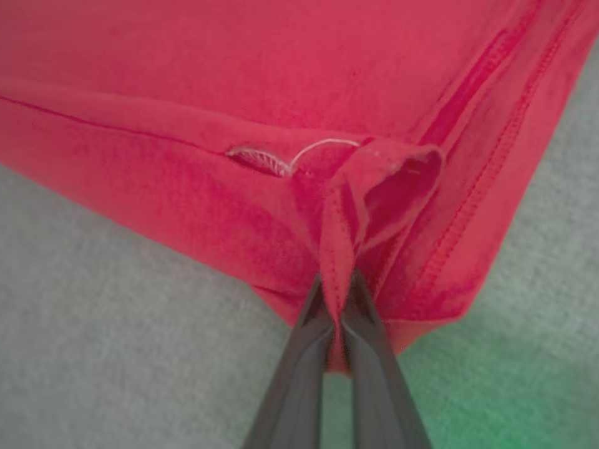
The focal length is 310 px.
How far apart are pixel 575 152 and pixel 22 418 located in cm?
21.6

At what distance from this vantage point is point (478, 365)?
82mm

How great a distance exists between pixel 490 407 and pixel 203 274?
3.76 inches

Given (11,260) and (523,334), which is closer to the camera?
(523,334)

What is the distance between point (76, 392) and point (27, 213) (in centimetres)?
7.2

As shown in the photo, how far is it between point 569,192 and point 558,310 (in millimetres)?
37

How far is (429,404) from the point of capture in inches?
3.29

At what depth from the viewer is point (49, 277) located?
123mm

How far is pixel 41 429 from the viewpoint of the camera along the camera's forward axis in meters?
0.12

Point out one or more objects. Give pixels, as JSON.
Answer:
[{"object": "loose white thread", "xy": [322, 144]}, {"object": "double-stitched hem", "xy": [493, 168]}]

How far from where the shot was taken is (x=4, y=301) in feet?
0.42

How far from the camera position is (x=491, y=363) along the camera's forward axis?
81 millimetres

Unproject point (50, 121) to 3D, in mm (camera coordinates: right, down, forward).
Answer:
(-101, -42, 132)

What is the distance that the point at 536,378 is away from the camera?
0.08m

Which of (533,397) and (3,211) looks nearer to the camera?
(533,397)

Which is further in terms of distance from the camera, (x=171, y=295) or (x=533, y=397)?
(x=171, y=295)

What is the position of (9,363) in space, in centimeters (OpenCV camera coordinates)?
(-11.0, 5.3, 12.3)

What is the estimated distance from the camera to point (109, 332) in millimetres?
113
